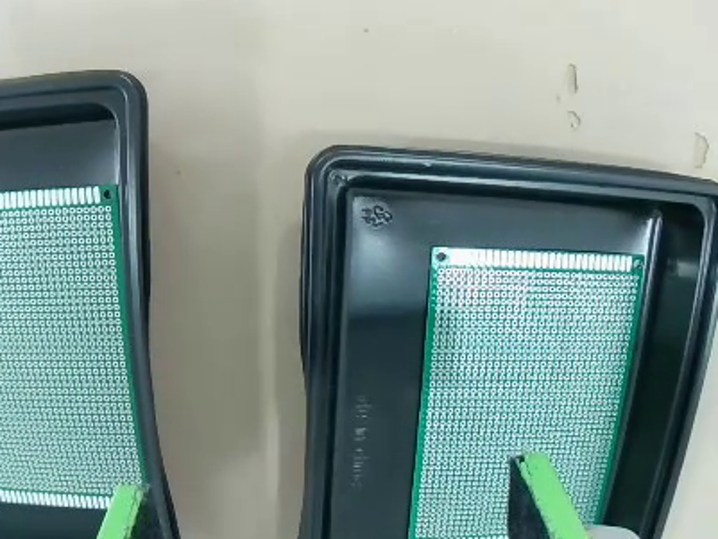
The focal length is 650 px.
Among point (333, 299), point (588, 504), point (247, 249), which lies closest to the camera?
point (333, 299)

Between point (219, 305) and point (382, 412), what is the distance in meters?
0.067

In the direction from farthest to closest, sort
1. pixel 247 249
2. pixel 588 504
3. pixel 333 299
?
pixel 588 504, pixel 247 249, pixel 333 299

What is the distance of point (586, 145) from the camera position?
211 mm

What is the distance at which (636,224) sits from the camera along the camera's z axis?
218 millimetres

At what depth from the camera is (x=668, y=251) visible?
0.213 meters

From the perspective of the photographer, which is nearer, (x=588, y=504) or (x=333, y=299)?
(x=333, y=299)

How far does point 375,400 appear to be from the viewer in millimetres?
221

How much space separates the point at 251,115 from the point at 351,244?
0.052 m

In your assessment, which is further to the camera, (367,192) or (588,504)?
(588,504)

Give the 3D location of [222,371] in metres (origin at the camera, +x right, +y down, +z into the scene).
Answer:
(-0.046, 0.034, 0.214)

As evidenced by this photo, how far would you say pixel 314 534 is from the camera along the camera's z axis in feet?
0.688

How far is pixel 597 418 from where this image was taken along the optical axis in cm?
23.2

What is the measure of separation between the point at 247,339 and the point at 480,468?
0.098 metres

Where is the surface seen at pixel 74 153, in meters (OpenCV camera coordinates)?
(-0.091, -0.038, 0.193)

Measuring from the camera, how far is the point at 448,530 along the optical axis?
9.26 inches

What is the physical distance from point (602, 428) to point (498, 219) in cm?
9.3

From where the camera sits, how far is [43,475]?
21.4cm

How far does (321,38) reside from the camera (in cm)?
19.6

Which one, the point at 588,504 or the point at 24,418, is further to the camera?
the point at 588,504

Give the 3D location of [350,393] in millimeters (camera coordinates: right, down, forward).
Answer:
(-3, 42, 219)

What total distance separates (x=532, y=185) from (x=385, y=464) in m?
0.111

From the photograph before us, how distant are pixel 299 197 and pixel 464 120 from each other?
5.9cm
